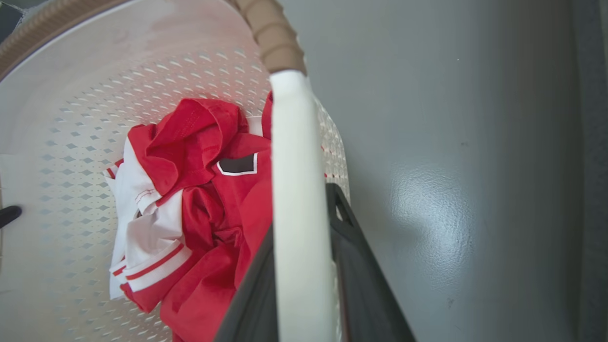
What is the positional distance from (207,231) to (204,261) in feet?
0.08

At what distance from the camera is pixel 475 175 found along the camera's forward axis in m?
0.17

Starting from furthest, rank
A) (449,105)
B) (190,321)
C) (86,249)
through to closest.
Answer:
(86,249), (449,105), (190,321)

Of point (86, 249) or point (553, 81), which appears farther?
point (86, 249)

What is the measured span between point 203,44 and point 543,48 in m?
0.24

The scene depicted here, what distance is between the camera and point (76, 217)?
0.712 ft

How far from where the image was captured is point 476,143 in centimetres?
17.5

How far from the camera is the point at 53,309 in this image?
188 mm

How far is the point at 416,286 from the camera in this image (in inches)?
7.03

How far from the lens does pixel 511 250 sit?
16.0cm

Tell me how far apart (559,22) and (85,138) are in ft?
1.30

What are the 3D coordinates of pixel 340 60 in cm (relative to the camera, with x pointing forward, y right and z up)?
(21.9, 3.4, 10.1)

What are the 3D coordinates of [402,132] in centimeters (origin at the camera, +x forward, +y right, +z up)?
(19.3, 8.0, 3.1)

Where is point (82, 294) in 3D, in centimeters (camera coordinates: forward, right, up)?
(20.5, -19.9, -11.1)

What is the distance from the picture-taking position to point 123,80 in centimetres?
17.8

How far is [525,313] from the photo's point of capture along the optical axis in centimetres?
15.2

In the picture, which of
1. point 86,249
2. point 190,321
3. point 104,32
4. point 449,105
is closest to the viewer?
point 104,32

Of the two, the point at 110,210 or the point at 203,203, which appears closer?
the point at 203,203

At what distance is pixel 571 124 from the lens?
0.15 metres

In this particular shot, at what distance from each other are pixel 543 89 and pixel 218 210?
25.8 cm

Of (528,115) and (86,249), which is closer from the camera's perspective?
(528,115)

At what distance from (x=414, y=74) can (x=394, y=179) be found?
0.09 meters

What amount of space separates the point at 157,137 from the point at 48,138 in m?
0.09
